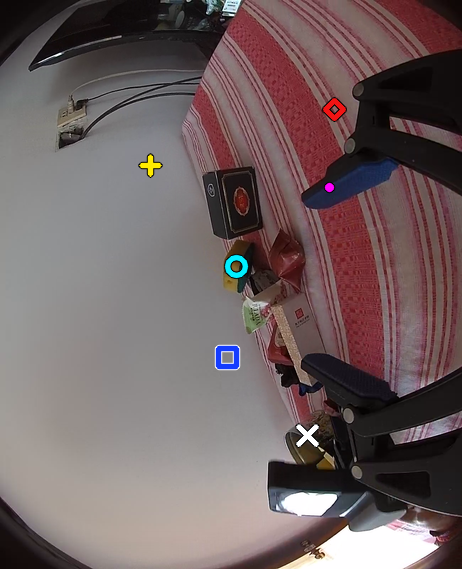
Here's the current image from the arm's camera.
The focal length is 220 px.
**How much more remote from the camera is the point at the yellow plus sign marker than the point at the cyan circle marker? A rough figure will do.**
9 cm.

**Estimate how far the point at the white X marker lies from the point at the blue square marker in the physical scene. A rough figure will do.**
23 cm.

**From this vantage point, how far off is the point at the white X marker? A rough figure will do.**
27 cm.

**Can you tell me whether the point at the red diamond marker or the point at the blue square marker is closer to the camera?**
The point at the red diamond marker.

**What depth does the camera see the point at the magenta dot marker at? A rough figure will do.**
9 cm.

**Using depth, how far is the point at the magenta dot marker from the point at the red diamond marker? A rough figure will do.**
12 cm.

